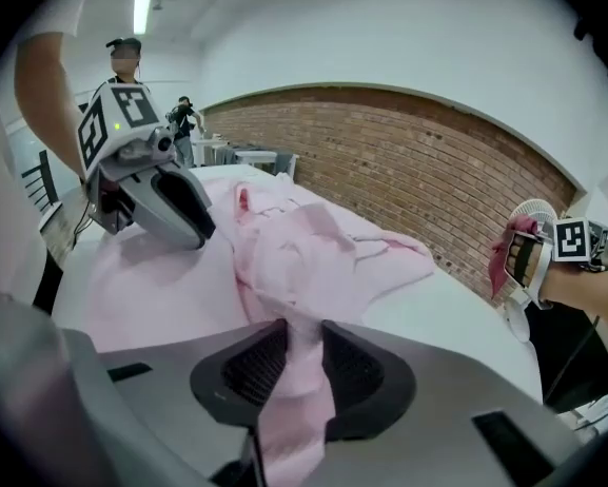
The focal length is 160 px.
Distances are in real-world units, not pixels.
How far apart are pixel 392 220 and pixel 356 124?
0.86 m

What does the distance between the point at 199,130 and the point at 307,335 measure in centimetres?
467.4

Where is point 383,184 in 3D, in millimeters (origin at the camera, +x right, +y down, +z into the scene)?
(641, -476, 1174)

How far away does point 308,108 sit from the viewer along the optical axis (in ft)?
4.38

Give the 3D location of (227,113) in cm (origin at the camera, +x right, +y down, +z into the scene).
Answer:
(-141.2, -239.8, 228.2)

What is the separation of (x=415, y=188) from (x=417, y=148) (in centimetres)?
29.6

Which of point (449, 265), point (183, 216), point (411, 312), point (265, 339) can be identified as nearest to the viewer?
point (265, 339)

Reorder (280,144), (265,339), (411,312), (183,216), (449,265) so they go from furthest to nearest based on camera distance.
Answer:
(280,144) → (449,265) → (411,312) → (183,216) → (265,339)

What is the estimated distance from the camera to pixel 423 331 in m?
0.19

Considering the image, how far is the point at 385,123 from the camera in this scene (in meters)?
0.98

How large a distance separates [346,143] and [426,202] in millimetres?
827

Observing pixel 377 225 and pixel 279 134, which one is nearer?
pixel 377 225

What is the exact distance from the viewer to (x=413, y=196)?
3.425 feet

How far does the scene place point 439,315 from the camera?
21.8 centimetres

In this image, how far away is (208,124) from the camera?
9.577ft

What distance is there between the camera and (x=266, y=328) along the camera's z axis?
94 millimetres

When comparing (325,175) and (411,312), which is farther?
(325,175)

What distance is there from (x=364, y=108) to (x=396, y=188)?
2.358 ft

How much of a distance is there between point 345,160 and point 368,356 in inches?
59.90

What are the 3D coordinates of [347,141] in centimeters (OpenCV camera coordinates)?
(37.9, -89.4, 123.6)

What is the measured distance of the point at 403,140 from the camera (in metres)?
0.95

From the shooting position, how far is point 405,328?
196 millimetres
